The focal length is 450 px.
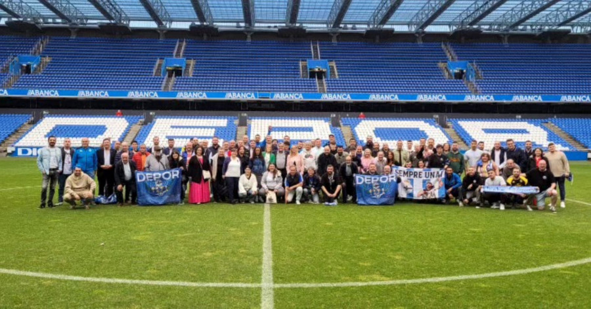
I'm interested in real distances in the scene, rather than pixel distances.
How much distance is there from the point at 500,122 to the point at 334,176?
30174 millimetres

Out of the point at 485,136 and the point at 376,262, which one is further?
the point at 485,136

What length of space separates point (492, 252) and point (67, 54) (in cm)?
4432

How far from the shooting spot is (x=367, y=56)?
146 feet

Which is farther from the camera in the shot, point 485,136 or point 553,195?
point 485,136

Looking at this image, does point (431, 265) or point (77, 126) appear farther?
point (77, 126)

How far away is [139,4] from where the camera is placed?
1497 inches

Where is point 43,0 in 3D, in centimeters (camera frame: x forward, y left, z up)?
(3609, 2014, 1229)

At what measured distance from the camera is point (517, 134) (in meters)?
35.4

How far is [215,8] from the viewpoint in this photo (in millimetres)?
39656

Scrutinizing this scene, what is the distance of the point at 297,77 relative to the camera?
133 ft

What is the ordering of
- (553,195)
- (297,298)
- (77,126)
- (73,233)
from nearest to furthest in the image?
(297,298)
(73,233)
(553,195)
(77,126)

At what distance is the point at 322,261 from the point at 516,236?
4046 mm

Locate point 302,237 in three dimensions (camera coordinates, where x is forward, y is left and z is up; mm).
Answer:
(7949, -121, -1469)

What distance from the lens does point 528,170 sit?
12492 millimetres

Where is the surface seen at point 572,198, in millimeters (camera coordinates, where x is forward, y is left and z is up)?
(13656, -8375, -1331)

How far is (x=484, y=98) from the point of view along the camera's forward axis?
122ft

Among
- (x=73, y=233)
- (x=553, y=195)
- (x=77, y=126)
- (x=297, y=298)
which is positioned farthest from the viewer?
(x=77, y=126)

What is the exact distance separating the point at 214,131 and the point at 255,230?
26.4 metres

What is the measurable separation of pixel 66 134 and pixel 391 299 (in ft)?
112

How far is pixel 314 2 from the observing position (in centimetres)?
3734

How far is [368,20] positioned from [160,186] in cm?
3619

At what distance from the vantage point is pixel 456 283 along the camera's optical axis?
5469 millimetres
